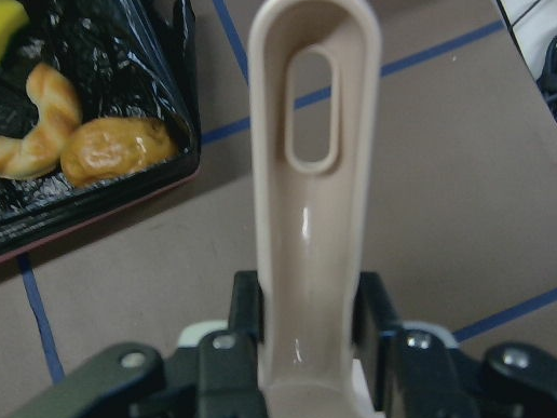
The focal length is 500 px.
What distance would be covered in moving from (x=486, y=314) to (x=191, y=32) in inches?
13.66

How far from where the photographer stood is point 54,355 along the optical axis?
1.319 feet

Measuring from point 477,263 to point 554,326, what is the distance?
7.8 cm

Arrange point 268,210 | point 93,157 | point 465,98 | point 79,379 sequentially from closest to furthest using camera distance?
point 79,379
point 268,210
point 93,157
point 465,98

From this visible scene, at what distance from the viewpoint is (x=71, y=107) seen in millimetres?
416

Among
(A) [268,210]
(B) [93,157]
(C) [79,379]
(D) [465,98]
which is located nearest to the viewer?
(C) [79,379]

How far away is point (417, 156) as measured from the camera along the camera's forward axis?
443 mm

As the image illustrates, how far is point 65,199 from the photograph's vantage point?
1.125 feet

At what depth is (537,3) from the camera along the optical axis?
1.948ft

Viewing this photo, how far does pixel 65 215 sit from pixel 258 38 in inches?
11.37

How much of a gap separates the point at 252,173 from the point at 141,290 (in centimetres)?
13.5

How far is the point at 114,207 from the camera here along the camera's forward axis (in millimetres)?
384

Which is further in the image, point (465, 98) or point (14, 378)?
point (465, 98)

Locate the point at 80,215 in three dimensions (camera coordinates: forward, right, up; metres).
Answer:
(0.366, -0.146, -0.005)

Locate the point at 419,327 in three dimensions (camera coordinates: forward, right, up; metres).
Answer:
(0.117, 0.033, -0.027)

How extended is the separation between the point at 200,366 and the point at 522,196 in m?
0.41

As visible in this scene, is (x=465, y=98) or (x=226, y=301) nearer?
(x=226, y=301)

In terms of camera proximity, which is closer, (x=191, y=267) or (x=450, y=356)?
(x=450, y=356)

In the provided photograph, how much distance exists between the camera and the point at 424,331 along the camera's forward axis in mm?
114

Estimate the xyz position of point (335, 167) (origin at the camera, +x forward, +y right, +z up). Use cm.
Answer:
(14.1, 1.6, 1.2)

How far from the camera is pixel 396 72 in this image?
0.46 m

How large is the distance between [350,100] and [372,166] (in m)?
0.32

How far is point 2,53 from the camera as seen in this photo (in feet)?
1.42
